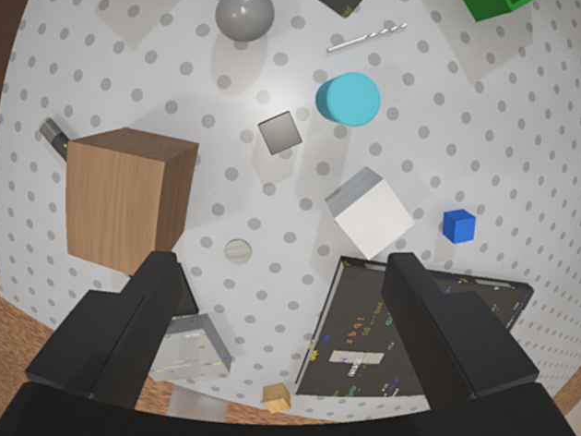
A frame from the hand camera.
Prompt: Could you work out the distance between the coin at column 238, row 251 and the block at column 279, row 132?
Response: 9.8 centimeters

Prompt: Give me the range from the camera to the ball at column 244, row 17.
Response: 14.2 centimeters

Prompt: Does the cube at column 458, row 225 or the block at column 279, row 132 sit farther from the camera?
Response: The cube

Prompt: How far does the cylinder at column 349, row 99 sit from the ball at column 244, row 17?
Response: 7.5 centimeters

